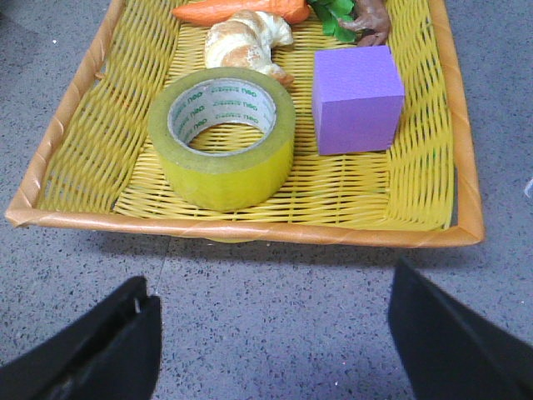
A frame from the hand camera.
**Question:** For an observer opposite the camera and looking at it, does the purple block at pixel (x=358, y=87) appear to the left of the yellow-green tape roll?
a: yes
b: no
**Answer:** a

**Question:** Scanning the image column by column from right to left, which do you reach first, the purple block at pixel (x=358, y=87) or the yellow-green tape roll?
a: the purple block
b: the yellow-green tape roll
**Answer:** a

